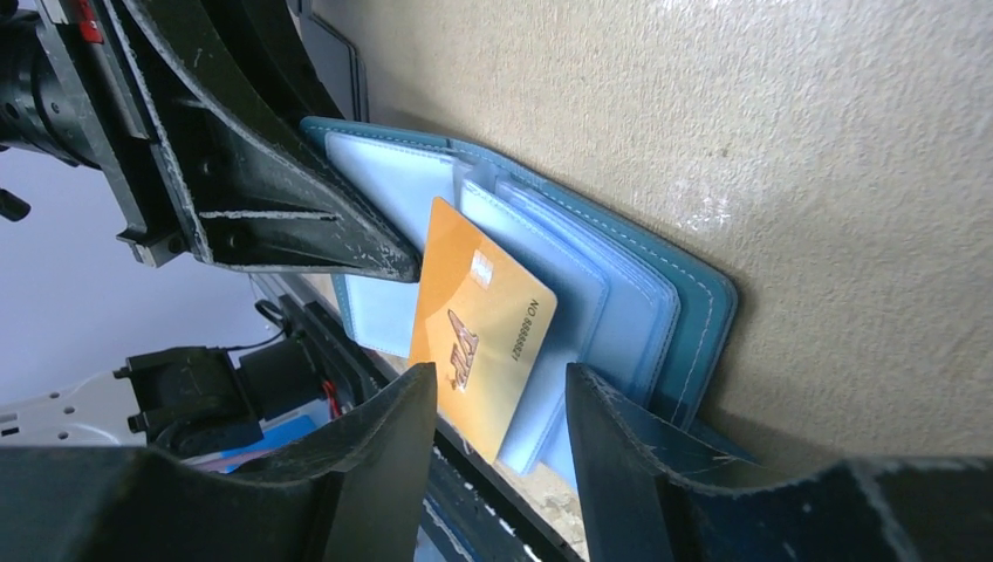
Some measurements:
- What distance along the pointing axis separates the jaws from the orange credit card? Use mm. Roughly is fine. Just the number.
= 23
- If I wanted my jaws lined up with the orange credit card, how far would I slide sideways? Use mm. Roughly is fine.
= 5 to the left
